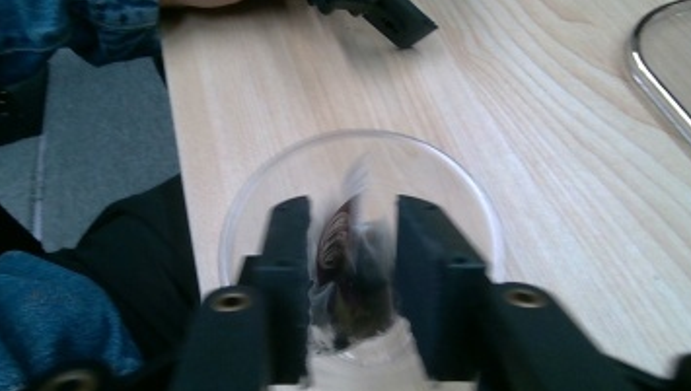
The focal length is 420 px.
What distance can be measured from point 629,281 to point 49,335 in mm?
274

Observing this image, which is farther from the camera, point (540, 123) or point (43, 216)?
point (43, 216)

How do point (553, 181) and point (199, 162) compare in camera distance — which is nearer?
point (553, 181)

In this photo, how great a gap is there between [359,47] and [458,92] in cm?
7.0

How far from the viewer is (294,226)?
91mm

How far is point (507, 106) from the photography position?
0.789 ft

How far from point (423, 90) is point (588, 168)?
9.5 centimetres

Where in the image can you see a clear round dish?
[450, 176]

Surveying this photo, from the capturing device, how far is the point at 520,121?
23.5cm

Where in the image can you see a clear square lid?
[676, 92]

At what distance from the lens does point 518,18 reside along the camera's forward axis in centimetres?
27.2

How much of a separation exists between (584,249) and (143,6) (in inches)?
10.96

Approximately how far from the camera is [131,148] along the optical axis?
1.087 metres

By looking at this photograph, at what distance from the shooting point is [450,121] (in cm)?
23.9

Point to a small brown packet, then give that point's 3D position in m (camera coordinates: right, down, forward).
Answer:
[349, 279], at (0.001, 0.021, 0.106)

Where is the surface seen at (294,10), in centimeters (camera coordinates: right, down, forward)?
(-3.6, -12.9, 29.4)

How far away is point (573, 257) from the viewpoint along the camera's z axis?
7.73 inches

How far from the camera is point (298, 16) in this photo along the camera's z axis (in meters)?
0.291

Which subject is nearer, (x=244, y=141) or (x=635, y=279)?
(x=635, y=279)

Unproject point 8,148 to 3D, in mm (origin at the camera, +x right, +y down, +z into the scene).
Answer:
(-951, -132, 1128)
